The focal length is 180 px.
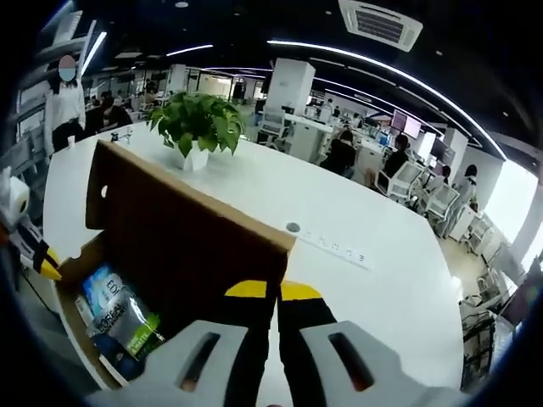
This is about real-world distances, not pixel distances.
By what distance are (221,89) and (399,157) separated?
6.03m

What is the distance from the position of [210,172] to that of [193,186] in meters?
0.12

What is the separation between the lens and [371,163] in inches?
100.20

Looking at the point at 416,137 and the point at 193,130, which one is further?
the point at 416,137

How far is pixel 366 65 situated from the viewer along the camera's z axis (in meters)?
3.16

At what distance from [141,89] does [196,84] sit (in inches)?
85.26

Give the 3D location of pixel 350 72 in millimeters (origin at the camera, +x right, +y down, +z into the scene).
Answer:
(2381, -3889, 4003)

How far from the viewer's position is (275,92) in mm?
4831

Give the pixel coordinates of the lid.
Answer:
(182, 246)

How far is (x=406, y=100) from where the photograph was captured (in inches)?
155.72

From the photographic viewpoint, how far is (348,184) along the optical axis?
860mm

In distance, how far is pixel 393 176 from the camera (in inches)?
75.64

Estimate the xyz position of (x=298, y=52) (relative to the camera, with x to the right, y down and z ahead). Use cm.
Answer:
(74.8, -425.4, 380.8)

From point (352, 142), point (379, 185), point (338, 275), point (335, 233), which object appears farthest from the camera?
point (352, 142)

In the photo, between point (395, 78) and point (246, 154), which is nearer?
point (246, 154)

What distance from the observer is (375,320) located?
27.2 cm

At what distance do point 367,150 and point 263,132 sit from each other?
196.6 cm

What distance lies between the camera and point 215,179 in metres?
0.62
